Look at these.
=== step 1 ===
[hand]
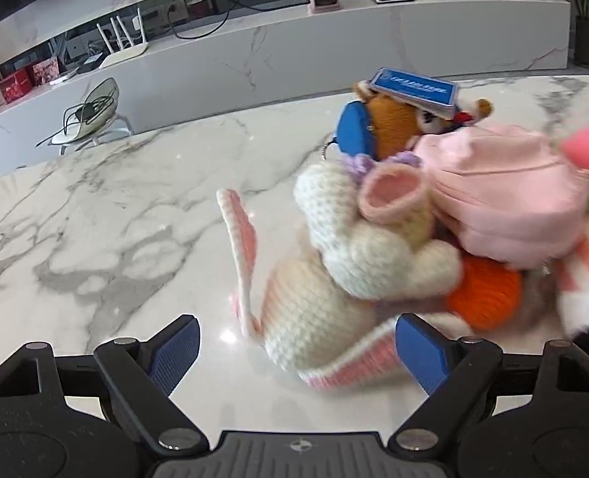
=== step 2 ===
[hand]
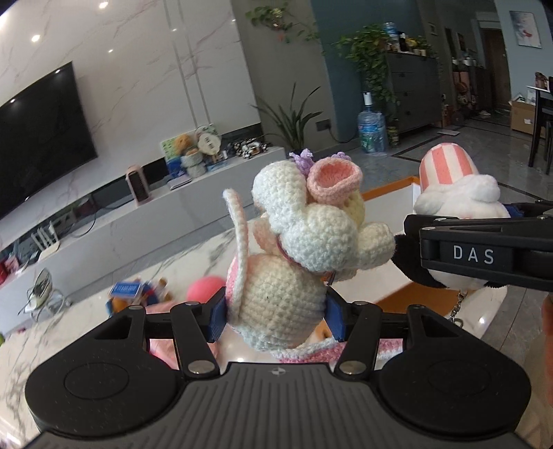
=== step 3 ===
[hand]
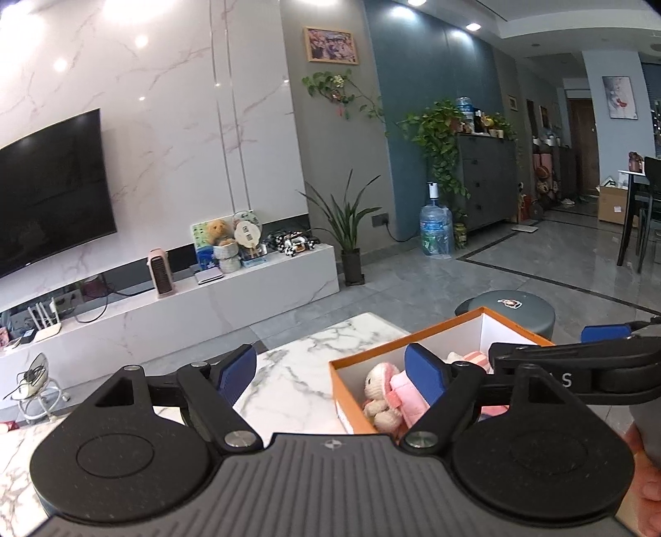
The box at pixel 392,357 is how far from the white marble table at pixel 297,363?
0.236 meters

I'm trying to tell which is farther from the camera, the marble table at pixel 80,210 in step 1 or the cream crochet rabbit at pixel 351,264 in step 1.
The marble table

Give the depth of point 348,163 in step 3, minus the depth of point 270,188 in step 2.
1.976 meters

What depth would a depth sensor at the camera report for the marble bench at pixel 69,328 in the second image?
0.419 meters

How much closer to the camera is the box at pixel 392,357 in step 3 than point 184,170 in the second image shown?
1.195 meters

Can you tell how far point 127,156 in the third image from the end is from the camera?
0.437 meters

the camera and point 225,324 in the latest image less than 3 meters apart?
Yes

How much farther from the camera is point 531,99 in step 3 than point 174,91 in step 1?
2.075 meters

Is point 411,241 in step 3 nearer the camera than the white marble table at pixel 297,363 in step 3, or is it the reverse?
The white marble table at pixel 297,363 in step 3

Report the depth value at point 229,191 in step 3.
1.679 meters

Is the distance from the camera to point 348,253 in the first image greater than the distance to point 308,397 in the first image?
No

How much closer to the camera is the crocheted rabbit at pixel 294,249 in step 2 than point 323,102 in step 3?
1.770 meters

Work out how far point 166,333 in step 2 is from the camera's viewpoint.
0.087 meters

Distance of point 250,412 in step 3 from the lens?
0.480 meters

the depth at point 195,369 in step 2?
0.060 meters

